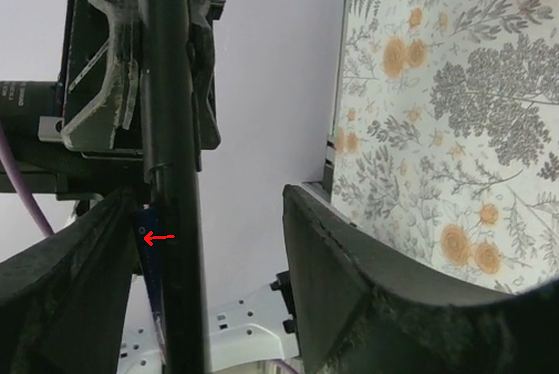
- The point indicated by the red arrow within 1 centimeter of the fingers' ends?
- nope
